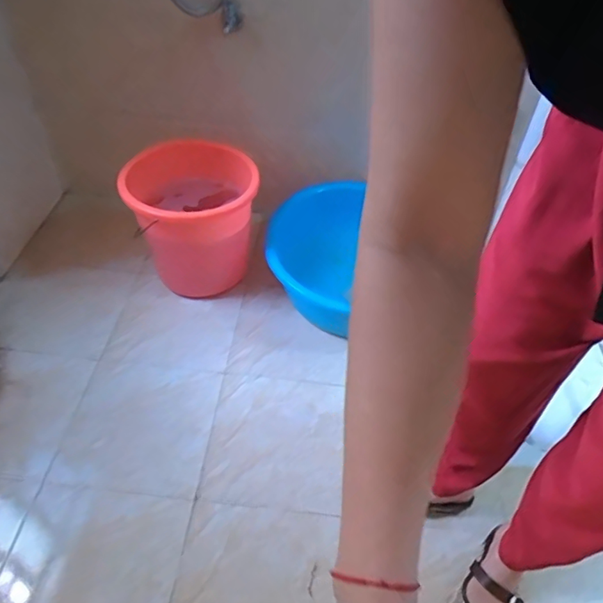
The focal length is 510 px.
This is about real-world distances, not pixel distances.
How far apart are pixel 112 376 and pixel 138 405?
0.10m

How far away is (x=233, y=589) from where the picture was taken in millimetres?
872

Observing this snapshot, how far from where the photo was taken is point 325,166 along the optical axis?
5.212 ft

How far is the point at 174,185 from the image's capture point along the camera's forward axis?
1.28 m

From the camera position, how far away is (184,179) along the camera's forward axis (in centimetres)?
129.4

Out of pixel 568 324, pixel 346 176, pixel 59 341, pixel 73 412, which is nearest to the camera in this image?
pixel 568 324

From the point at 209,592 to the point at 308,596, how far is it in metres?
0.17

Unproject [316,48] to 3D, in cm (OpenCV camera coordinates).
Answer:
(4.1, -69.6, 139.0)

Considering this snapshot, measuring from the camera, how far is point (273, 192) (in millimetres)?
1517

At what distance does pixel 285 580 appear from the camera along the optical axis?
881mm

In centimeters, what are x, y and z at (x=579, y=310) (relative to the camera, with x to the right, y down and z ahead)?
(30.2, 1.0, 54.8)

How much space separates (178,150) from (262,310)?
45.8 centimetres

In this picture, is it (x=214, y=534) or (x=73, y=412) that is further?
(x=73, y=412)

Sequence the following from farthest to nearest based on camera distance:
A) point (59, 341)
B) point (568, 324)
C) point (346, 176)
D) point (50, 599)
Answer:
1. point (346, 176)
2. point (59, 341)
3. point (50, 599)
4. point (568, 324)

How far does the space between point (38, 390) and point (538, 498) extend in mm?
1004

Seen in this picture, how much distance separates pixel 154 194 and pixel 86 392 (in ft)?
1.65

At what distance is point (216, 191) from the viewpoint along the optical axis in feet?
4.40

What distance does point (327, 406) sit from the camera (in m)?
1.12

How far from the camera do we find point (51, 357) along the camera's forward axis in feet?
3.85

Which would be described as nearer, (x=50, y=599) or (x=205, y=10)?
(x=50, y=599)

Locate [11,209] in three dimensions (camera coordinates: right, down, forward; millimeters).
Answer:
(-757, -241, 1318)

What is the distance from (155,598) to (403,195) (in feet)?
2.82

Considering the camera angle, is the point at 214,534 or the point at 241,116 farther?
the point at 241,116
